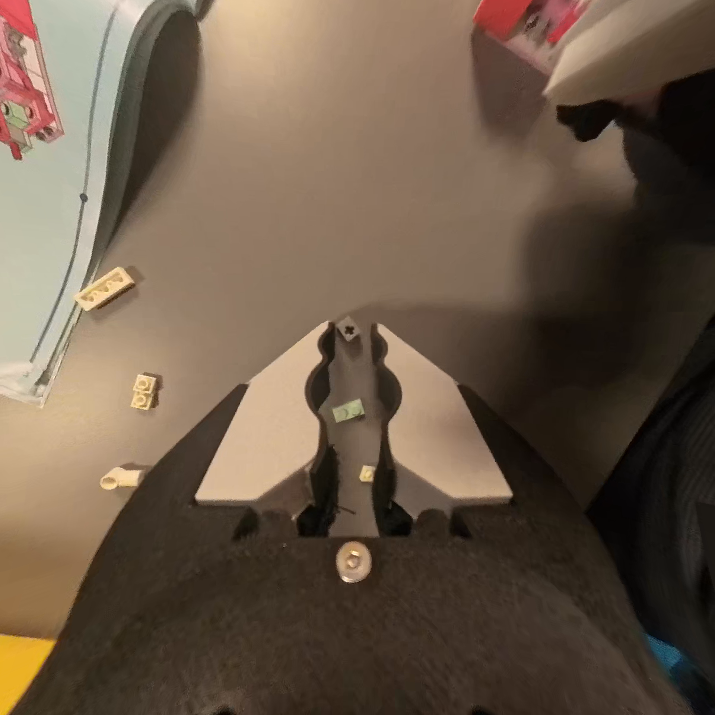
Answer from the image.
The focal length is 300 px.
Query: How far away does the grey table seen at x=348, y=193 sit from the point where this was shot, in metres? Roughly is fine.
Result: around 0.15 m
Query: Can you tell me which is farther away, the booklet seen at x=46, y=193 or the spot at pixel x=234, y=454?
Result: the booklet seen at x=46, y=193
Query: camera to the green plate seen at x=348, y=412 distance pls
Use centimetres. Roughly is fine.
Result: around 16 cm
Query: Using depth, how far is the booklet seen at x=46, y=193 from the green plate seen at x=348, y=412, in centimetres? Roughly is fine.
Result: around 16 cm
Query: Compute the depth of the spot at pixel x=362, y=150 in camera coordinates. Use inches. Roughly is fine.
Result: around 6 in
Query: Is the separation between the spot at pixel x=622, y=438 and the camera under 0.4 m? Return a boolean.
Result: true
